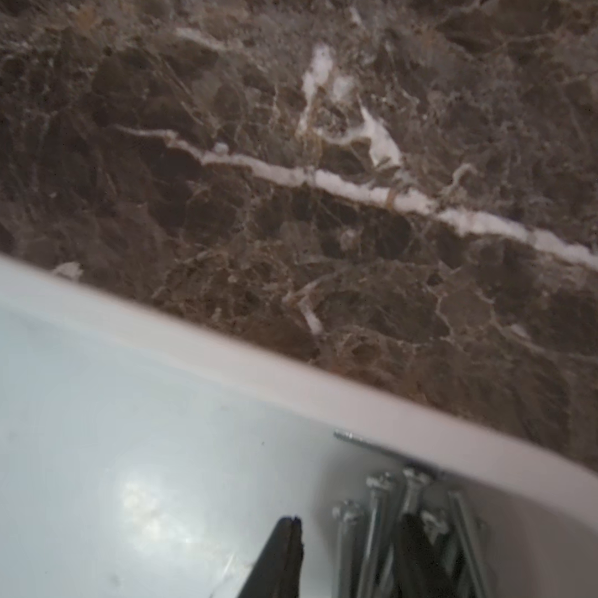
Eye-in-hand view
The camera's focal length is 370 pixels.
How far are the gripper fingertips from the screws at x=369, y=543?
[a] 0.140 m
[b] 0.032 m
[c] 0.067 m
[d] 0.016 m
d

